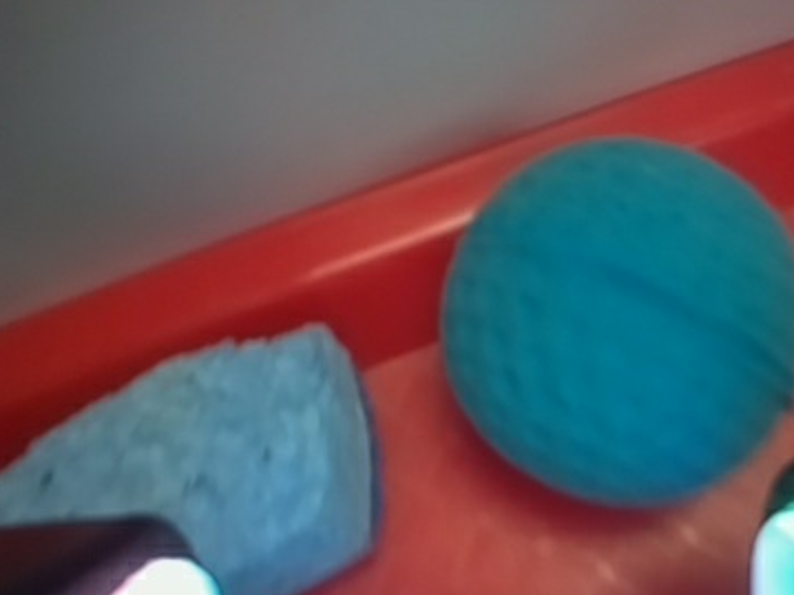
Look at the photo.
**Question:** need width of the round teal ball
**Answer:** ~3.8 cm.

**Question:** What's the distance from my viewpoint to the blue sponge?
**Answer:** ~8.1 cm.

